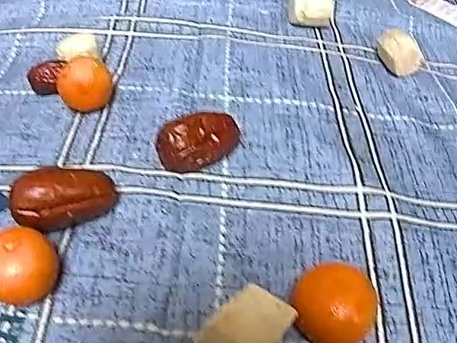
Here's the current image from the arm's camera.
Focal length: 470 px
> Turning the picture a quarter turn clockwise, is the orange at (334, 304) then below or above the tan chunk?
below
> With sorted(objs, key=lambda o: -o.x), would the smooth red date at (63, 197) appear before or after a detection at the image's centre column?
after
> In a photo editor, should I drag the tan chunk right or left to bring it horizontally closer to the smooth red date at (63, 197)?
left
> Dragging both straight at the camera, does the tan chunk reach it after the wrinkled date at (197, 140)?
no
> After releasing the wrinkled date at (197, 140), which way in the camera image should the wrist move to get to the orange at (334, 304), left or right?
right
